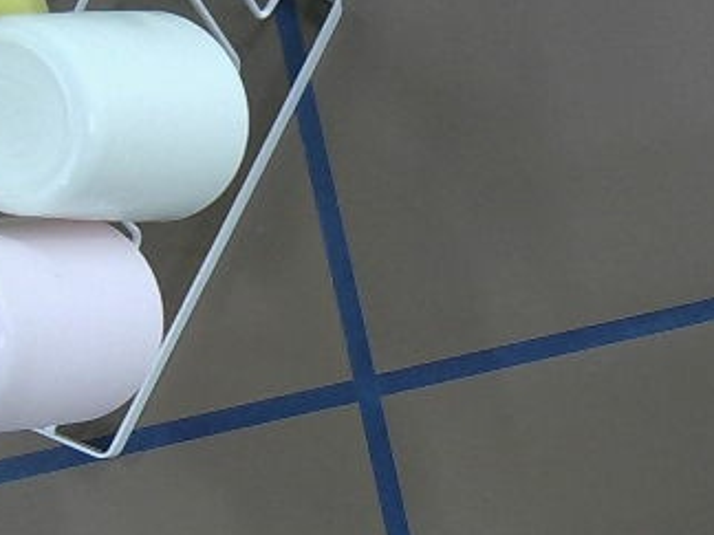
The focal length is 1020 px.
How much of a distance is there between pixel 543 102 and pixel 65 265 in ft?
0.768

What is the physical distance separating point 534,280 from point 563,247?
0.020 meters

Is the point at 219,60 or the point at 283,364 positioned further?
the point at 283,364

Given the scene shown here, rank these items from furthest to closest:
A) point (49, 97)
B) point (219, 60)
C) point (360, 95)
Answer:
1. point (360, 95)
2. point (219, 60)
3. point (49, 97)

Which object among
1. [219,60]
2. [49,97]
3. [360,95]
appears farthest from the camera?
[360,95]

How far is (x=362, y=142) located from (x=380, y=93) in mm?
24

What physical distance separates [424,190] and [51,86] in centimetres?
19.6

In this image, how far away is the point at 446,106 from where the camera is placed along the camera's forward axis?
18.48 inches

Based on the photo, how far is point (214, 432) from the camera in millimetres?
451

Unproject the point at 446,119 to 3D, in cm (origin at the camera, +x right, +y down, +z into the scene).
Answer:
(4.1, -6.7, 46.8)

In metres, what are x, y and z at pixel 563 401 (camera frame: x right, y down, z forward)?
(0.091, 0.059, 0.444)

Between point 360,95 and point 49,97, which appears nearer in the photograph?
point 49,97

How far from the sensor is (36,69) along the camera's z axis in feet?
1.007

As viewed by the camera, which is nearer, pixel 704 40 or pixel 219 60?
pixel 219 60

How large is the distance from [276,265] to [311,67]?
0.091 meters

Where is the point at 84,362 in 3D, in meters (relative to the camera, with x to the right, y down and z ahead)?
(-0.085, 0.030, 0.333)

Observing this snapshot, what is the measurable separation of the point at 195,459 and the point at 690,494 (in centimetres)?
21.8

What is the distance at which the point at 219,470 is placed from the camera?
1.469 ft

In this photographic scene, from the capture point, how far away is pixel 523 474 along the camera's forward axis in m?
0.440

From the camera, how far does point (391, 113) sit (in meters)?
0.470

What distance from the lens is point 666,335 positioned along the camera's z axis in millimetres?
447

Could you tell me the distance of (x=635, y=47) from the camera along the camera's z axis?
0.469 metres

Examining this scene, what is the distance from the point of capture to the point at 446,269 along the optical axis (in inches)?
18.00
